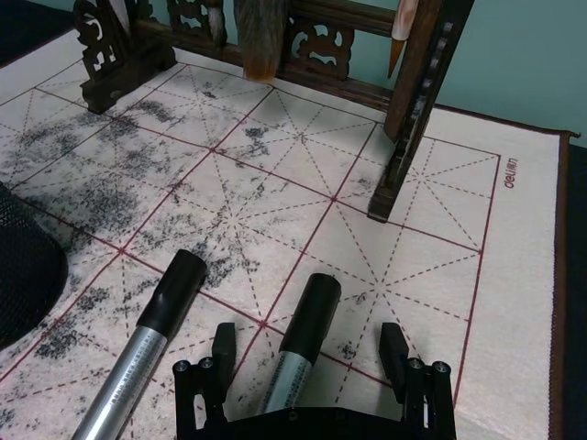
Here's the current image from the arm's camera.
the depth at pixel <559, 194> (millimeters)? Approximately 251 millimeters.
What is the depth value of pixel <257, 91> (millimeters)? Approximately 327 millimeters.
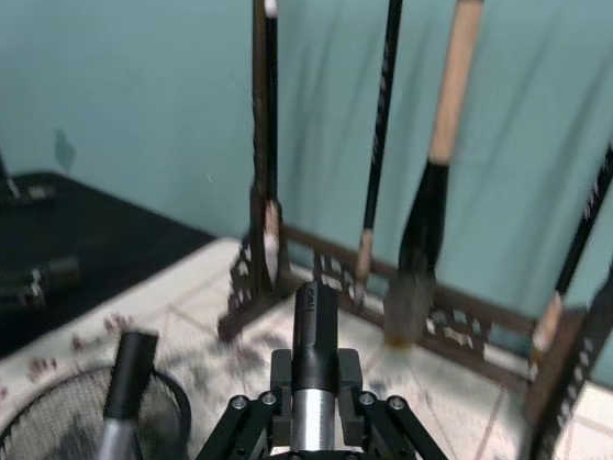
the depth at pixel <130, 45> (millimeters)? Approximately 535 millimeters.
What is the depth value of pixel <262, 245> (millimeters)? Approximately 372 millimeters.
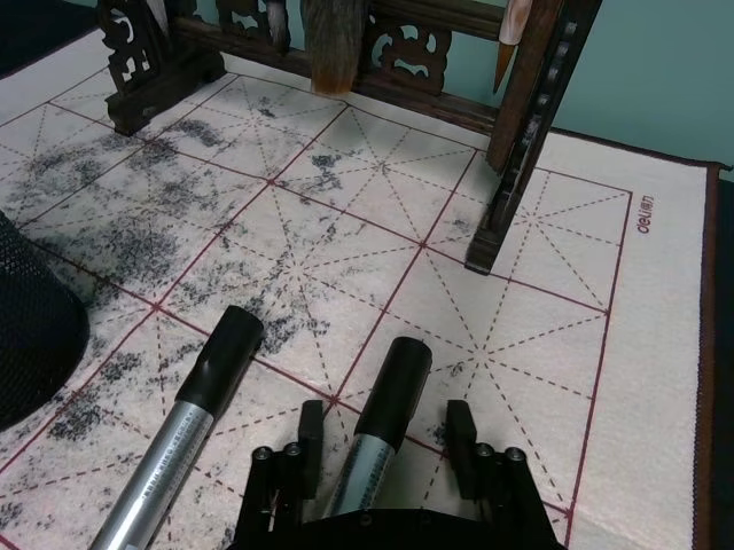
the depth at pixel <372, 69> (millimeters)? Approximately 239 millimeters.
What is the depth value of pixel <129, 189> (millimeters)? Approximately 269 millimeters.
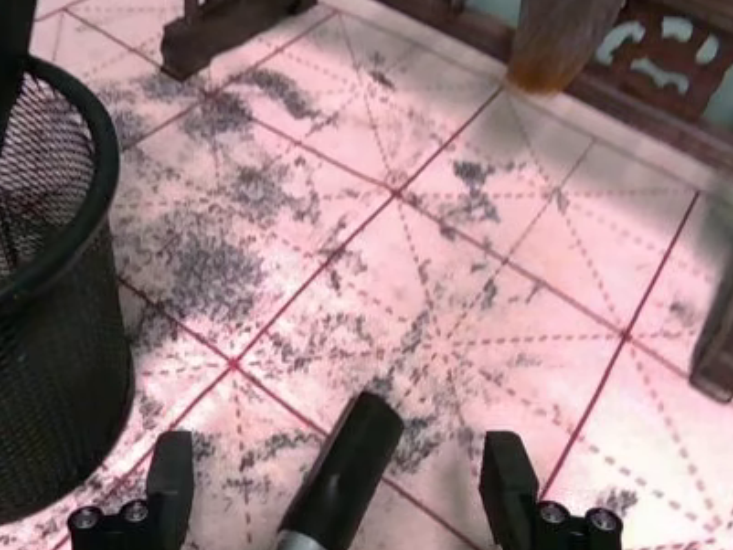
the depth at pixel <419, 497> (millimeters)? Approximately 218 millimeters.
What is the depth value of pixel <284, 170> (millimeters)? Approximately 291 millimeters.
